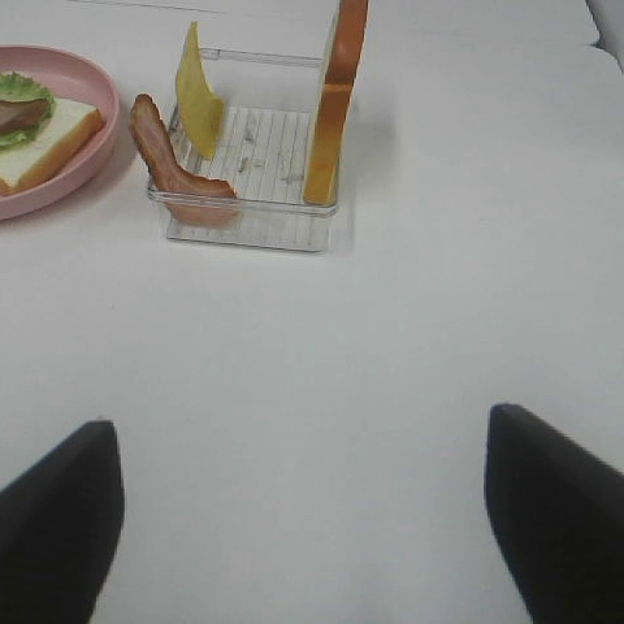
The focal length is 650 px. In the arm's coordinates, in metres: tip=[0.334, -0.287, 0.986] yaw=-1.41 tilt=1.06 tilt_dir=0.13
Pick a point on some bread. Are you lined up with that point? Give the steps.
Bread: at (21, 168)
Where the gripper would land if lowered straight down: below the image
Offset right in the image ~ -0.181 m
Offset up in the image ~ 0.325 m
Image right, in the arm's axes = (cos(yaw), sin(yaw)) = (cos(-1.41), sin(-1.41)) = (0.160, -0.987)
Image up, in the arm's axes = (-sin(yaw), cos(yaw)) = (0.987, 0.160)
Move = offset right * image right + offset up * image up = -0.181 * (0.160, -0.987) + 0.325 * (0.987, 0.160) = (0.292, 0.231) m
New position = tip + move = (0.334, -0.287) + (0.292, 0.231) = (0.626, -0.056) m
Length of the move = sqrt(0.292**2 + 0.231**2) = 0.372 m
Lined up (within 0.02 m)? 0.372 >= 0.02, so no
